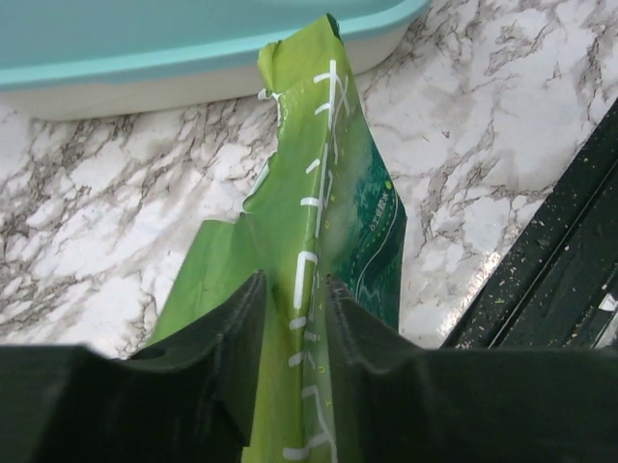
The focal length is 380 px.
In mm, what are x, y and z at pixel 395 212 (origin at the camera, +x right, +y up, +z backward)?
(51, 14, -232)

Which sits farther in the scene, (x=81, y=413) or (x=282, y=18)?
(x=282, y=18)

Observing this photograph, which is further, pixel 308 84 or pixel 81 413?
pixel 308 84

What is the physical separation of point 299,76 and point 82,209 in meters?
0.290

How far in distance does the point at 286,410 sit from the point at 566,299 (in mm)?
299

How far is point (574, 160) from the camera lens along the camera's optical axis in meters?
0.353

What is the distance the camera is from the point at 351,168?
204mm

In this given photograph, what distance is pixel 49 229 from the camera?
0.364 m

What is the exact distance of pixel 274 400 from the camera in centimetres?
13.2

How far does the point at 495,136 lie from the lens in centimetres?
36.2

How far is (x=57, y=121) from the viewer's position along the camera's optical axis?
39.5cm

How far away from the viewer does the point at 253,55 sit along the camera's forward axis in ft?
0.971

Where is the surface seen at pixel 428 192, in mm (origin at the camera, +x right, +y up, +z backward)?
(109, 41, -352)

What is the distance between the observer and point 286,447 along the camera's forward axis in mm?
126

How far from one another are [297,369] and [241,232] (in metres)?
0.067

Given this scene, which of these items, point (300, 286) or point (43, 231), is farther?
point (43, 231)

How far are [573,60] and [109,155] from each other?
1.573 feet

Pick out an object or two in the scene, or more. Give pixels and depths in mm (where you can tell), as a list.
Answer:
- box wall (145,48): 291 mm
- bag (328,193)
